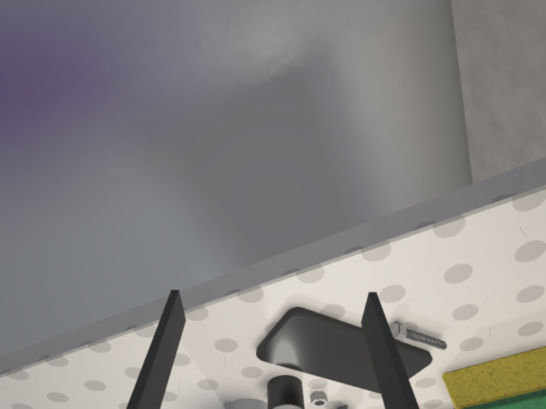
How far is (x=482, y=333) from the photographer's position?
0.897ft

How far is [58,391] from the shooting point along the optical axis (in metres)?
0.312

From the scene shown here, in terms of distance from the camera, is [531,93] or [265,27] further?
[265,27]

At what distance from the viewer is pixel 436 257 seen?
0.728 feet

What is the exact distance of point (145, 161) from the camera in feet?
2.943

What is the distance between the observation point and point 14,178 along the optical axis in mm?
918

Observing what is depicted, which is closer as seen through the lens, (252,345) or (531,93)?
(252,345)

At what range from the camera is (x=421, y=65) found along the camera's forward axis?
0.771m

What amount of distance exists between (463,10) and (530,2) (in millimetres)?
199

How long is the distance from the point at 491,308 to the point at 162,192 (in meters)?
0.893

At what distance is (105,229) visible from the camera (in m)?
1.028

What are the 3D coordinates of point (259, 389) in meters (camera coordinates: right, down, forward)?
(-0.014, 0.198, 0.318)

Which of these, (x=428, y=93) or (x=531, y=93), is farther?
(x=428, y=93)

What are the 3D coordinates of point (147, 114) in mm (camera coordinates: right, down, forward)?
(-347, -248, 823)

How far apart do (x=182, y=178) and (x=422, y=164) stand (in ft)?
2.451

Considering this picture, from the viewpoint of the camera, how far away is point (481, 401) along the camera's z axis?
0.906ft

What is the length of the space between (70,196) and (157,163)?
32.1cm
